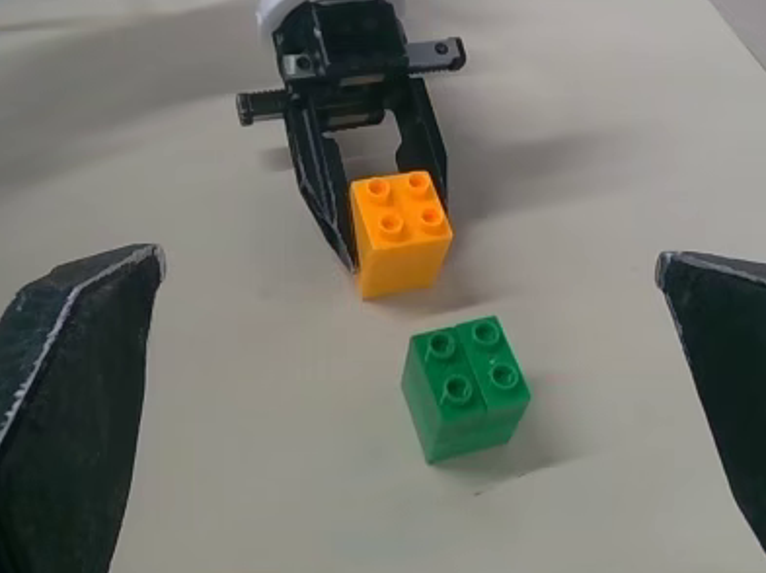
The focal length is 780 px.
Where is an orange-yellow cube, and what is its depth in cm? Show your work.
Location: (404, 234)
Endpoints: (391, 177), (410, 288)
Apparent size = √((410 - 391)² + (288 - 177)²) = 113 px
Physical size ≈ 4.3 cm
Distance = focal length · physical size / apparent size = 780 · 4.3 / 113 = 29.7 cm
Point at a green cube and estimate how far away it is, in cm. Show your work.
Location: (464, 386)
Endpoints: (449, 328), (482, 448)
Apparent size = √((482 - 449)² + (448 - 328)²) = 124 px
Physical size ≈ 4.2 cm
Distance = focal length · physical size / apparent size = 780 · 4.2 / 124 = 26.4 cm
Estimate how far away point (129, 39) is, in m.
0.39
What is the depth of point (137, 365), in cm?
9.3
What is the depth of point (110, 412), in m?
0.08
